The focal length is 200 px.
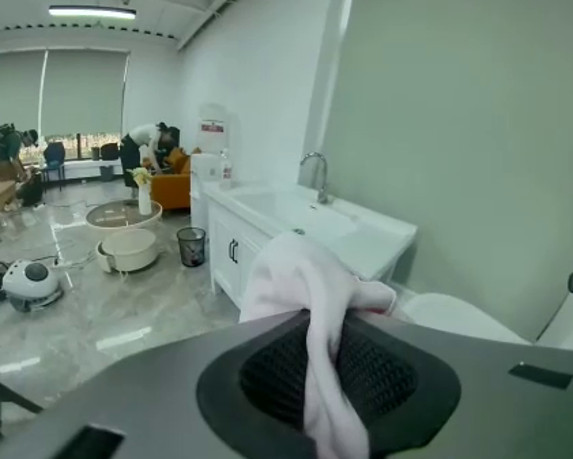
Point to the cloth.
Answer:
(309, 278)

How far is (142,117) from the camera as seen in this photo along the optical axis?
11.422 ft

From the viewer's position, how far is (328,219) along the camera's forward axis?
102.0 centimetres

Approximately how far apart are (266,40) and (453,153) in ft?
5.538

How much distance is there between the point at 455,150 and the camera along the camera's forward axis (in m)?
0.721

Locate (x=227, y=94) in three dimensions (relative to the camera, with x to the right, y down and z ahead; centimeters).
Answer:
(-65.7, -140.2, 190.7)

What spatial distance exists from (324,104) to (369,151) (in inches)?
18.04

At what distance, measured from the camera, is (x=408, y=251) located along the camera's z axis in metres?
0.984

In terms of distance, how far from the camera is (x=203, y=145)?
185.6 cm

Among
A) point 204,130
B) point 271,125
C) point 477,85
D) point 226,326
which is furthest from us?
point 204,130

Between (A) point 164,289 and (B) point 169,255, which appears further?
(B) point 169,255

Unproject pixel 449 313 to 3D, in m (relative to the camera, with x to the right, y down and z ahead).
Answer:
(0.613, 0.342, 0.616)

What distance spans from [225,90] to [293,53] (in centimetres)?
111.4

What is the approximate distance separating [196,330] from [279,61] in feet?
6.298

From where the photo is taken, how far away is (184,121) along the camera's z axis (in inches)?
127.08

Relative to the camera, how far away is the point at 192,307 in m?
1.354

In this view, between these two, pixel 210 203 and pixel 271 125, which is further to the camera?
pixel 271 125

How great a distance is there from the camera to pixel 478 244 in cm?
71.6
